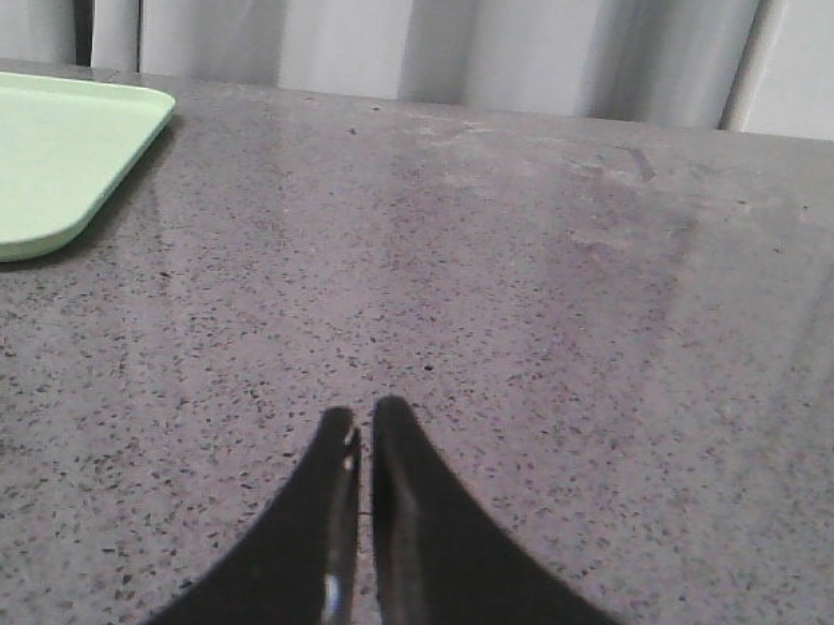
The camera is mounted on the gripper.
the tray at (12, 158) ahead of fingertips along the gripper's axis ... 305 millimeters
the tray at (12, 158) lateral position vs fingertips ... left by 203 millimeters
